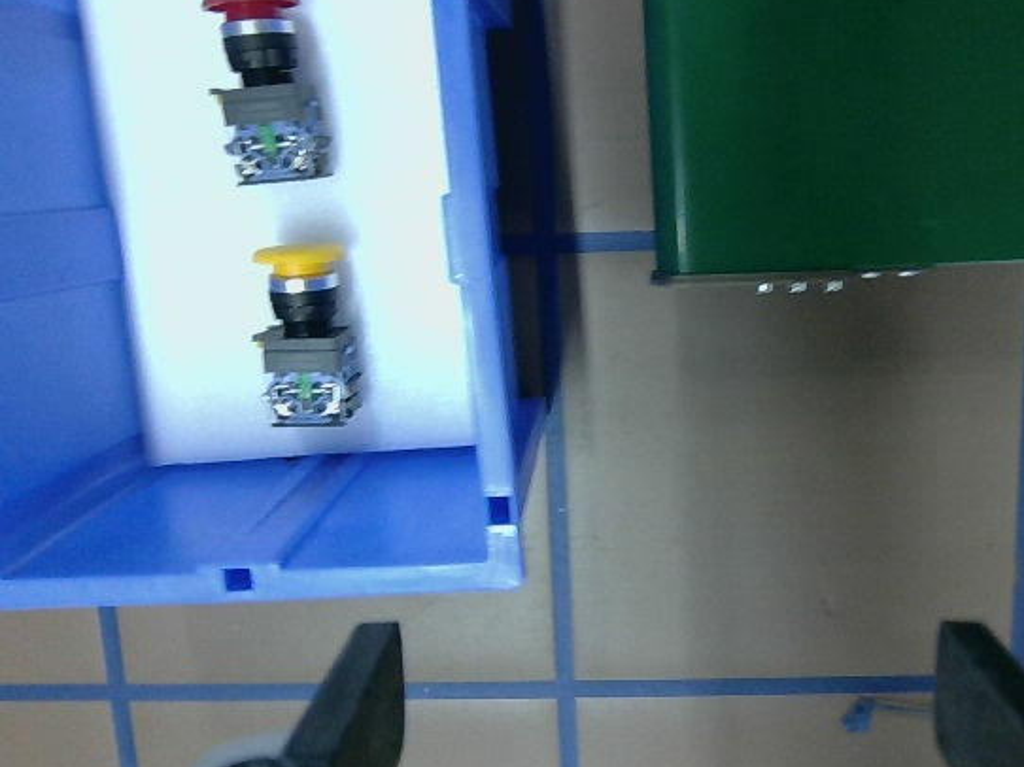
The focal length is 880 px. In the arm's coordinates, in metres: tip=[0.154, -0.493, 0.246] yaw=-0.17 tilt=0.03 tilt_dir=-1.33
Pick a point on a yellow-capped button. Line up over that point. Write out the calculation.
Yellow-capped button: pixel (312, 259)
Spot straight below the gripper: (633, 372)
Offset right in the picture ≈ -0.137 m
Offset up in the picture ≈ 0.057 m
Picture right, in the arm's axes = (cos(yaw), sin(yaw)) = (cos(-0.17), sin(-0.17)) = (0.986, -0.169)
Picture up, in the arm's axes = (-sin(yaw), cos(yaw)) = (0.169, 0.986)
Move = offset right · picture right + offset up · picture up = -0.137 · (0.986, -0.169) + 0.057 · (0.169, 0.986) = (-0.125, 0.079) m
New position = tip + move = (0.154, -0.493) + (-0.125, 0.079) = (0.029, -0.414) m
Length of the move = √((-0.125)² + 0.079²) = 0.148 m
Lined up to begin with (within 0.02 m)? 0.148 ≥ 0.02, so no
